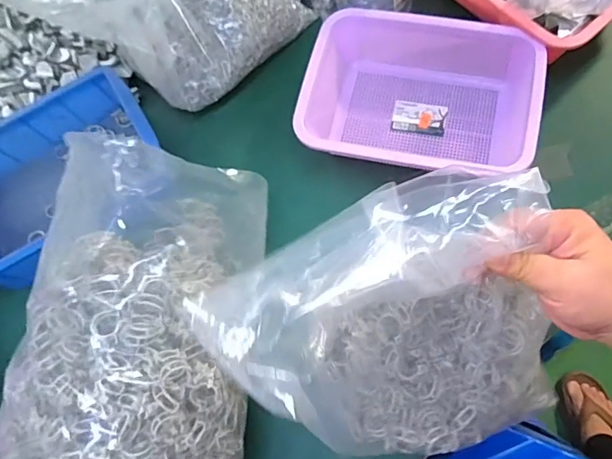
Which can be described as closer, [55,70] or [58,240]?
[58,240]

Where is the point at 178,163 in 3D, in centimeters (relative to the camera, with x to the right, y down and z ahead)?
(-10.1, -5.5, 41.3)

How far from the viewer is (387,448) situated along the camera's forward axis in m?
0.409

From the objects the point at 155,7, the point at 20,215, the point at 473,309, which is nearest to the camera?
the point at 473,309

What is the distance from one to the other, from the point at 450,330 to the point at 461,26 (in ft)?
1.192

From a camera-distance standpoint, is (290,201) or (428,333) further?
(290,201)

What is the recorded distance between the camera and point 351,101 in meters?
0.608

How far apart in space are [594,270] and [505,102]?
1.171 feet

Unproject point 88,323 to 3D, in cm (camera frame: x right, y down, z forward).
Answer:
(-17.3, 7.7, 42.0)

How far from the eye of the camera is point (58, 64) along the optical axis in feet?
2.221

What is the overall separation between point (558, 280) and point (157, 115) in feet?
1.838

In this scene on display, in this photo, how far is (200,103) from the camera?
0.617m

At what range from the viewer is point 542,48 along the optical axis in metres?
0.492

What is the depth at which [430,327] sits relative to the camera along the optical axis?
394 mm

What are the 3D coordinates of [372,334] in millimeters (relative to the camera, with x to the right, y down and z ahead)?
(62, 92, 408)

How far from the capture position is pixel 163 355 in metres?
0.401

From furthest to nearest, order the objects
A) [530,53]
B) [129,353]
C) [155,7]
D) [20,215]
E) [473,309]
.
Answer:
[20,215] → [155,7] → [530,53] → [129,353] → [473,309]

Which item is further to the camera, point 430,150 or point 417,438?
point 430,150

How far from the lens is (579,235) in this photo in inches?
10.26

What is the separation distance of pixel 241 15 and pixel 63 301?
379mm

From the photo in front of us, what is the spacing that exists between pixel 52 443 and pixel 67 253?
0.148m

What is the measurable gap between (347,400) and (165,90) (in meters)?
0.425

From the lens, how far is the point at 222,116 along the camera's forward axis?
65.4 centimetres
